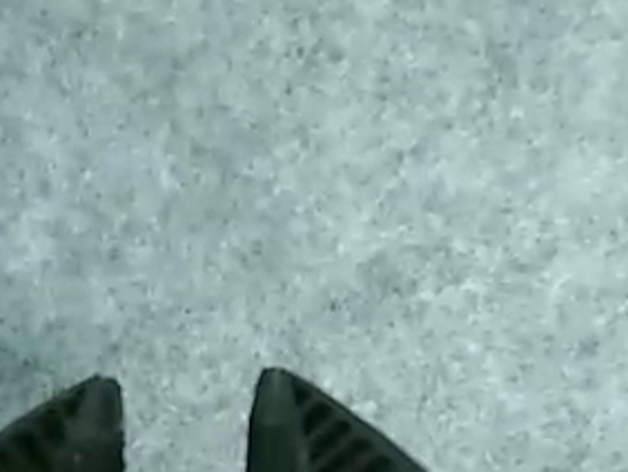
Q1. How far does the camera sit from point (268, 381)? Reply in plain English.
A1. Estimated at 12.6 centimetres.

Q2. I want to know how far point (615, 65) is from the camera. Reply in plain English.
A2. Depth: 17.1 centimetres.

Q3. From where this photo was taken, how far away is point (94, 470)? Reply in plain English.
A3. About 11.2 centimetres from the camera.

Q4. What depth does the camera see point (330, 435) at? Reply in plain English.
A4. Approximately 11.5 centimetres.

